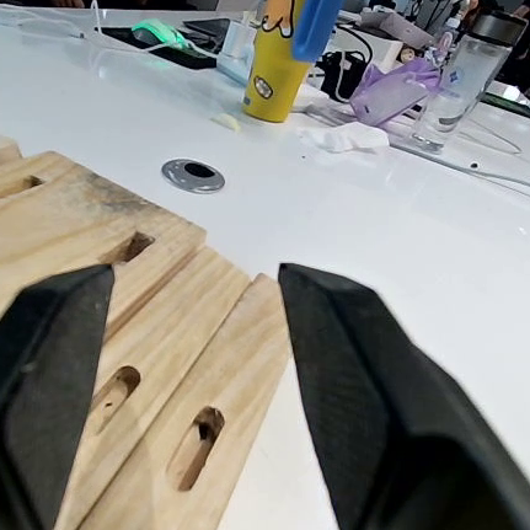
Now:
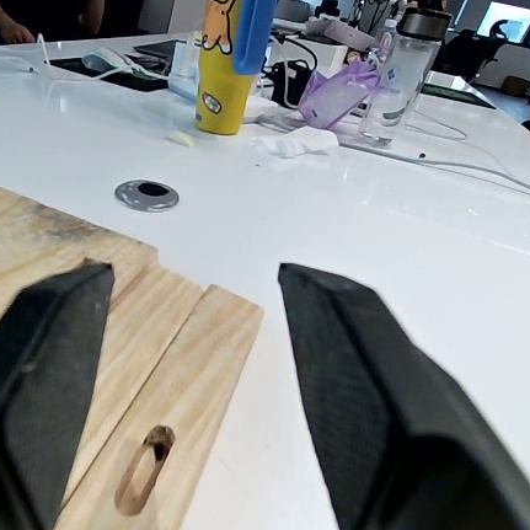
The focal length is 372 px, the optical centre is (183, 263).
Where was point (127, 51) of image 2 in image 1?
[176, 25]
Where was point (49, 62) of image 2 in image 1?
[101, 29]
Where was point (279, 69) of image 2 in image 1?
[332, 59]
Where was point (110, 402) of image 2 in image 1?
[162, 379]
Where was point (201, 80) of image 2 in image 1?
[254, 63]
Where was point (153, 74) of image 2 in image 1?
[203, 51]
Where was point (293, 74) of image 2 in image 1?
[347, 65]
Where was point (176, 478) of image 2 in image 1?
[225, 461]
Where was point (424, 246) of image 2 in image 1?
[472, 260]
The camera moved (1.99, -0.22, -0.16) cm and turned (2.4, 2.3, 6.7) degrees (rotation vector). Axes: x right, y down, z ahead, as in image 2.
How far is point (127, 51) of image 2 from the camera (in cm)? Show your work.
In image 1: (176, 25)
Lens distortion: small
With the camera's turn undone = (176, 25) rotated by (-2.4, -2.3, -6.7) degrees = (135, 49)
Shift in x = 135 - 127 = 8 px, too small to triangulate
Estimated depth ≈ 95.4 cm
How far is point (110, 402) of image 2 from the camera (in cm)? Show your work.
In image 1: (162, 379)
Lens distortion: small
With the camera's turn undone = (162, 379) rotated by (-2.4, -2.3, -6.7) degrees = (161, 399)
Shift in x = 161 - 110 = 51 px
Pixels from centre = 161 - 183 = -22 px
Depth = (focal length · move right - pixels from centre · move ahead) / shift = (372 · 1.99 - (-22) · (-0.16)) / 51 = (740.28 - 3.52) / 51 = 736.76 / 51 = 14.4 cm
